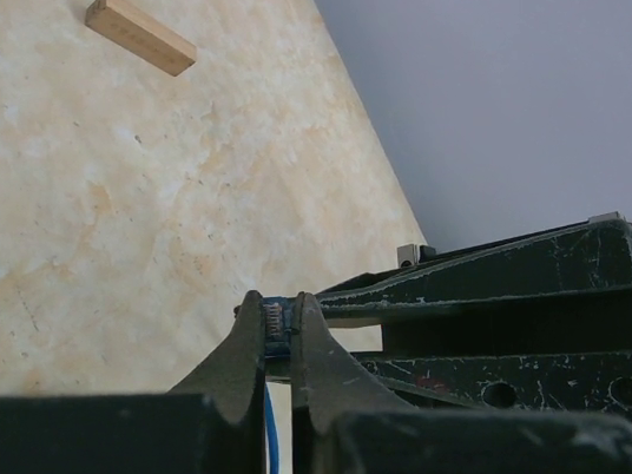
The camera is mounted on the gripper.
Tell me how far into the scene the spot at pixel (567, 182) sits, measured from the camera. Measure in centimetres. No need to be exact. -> ~65 cm
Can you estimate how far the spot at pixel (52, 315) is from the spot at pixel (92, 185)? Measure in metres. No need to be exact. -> ~0.08 m
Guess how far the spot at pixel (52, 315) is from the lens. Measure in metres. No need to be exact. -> ~0.25 m
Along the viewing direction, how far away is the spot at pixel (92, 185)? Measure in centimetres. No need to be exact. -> ~29 cm
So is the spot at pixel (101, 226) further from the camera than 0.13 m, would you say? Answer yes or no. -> yes
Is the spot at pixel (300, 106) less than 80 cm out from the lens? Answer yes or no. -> yes
